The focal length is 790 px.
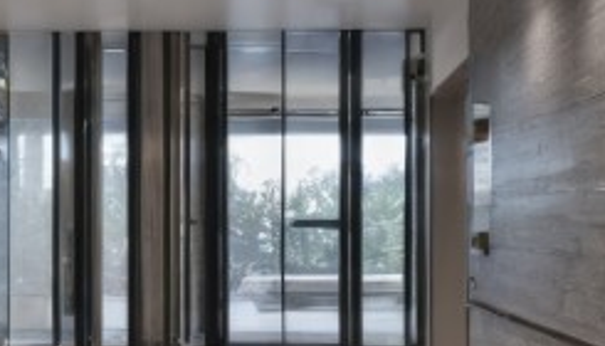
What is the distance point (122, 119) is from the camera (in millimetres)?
9127

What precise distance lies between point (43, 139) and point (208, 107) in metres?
1.99

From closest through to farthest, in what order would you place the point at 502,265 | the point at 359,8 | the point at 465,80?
the point at 502,265 < the point at 465,80 < the point at 359,8

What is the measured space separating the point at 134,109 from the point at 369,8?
313 cm

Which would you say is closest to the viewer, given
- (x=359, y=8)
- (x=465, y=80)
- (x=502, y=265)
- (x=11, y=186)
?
(x=502, y=265)

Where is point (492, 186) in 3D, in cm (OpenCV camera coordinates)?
(97, 7, 422)

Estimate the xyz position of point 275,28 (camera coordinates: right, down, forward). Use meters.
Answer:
(-0.30, -1.45, 8.00)

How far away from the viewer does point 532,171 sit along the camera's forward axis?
357 centimetres

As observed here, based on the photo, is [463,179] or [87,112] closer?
[463,179]

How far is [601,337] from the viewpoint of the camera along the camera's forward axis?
2802mm

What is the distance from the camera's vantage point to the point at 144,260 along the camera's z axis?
8.75 m

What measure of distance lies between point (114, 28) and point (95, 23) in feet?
1.07

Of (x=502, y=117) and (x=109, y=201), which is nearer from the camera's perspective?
(x=502, y=117)

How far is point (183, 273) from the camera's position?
9190 millimetres

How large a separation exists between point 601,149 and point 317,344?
6.94m

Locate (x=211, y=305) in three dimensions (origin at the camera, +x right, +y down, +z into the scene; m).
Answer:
(-1.09, 1.56, 9.22)

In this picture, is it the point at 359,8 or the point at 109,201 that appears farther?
the point at 109,201

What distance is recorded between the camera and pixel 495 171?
4.16 meters

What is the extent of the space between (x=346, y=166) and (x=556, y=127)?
630 cm

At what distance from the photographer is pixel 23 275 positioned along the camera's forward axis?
8.91 metres

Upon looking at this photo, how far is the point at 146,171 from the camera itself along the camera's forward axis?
350 inches

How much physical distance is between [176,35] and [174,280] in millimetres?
2830

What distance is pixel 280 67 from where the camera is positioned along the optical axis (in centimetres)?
965
